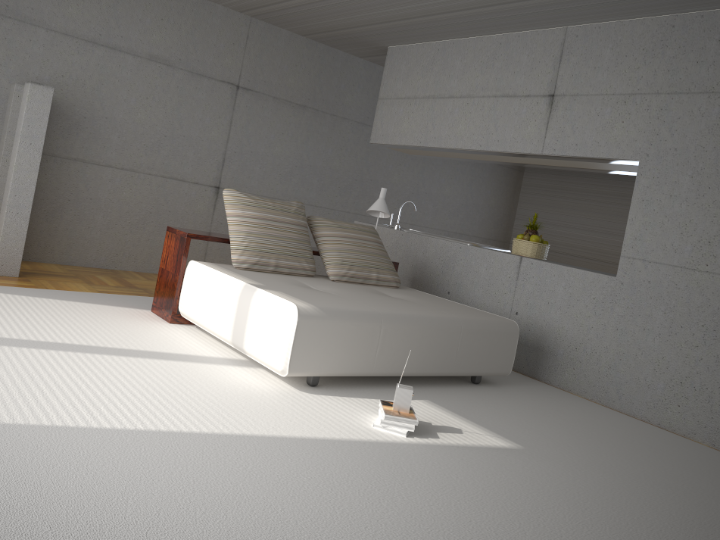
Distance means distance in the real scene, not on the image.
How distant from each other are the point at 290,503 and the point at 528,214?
9.19 m

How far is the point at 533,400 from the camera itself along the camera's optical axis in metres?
5.11

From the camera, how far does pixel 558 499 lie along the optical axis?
10.6 feet

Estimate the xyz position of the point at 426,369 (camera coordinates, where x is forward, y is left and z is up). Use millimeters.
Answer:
(4752, -464, -688)

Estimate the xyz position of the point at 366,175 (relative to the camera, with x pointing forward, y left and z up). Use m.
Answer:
(9.17, -0.09, 1.31)

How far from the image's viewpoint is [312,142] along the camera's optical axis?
8525mm

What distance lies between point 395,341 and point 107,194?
4091mm

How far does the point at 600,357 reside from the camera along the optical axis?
5.47m

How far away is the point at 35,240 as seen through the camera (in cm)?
672

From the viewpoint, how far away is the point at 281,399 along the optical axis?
3877 millimetres

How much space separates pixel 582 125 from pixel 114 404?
174 inches

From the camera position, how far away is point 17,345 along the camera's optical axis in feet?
12.7

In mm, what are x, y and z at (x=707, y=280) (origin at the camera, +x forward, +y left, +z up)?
(4874, -2497, -72)

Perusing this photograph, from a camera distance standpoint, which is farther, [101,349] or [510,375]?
[510,375]

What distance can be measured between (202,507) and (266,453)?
2.04ft

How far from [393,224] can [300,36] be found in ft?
9.77

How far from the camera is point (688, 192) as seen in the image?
5.02m

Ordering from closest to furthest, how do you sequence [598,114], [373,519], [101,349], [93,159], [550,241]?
[373,519]
[101,349]
[598,114]
[93,159]
[550,241]

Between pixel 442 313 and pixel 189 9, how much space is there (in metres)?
4.65

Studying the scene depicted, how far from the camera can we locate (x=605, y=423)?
15.9 feet

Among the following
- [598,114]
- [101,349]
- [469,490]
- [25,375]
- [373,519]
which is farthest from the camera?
[598,114]

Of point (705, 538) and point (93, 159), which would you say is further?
point (93, 159)

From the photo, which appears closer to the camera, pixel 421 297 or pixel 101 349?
pixel 101 349
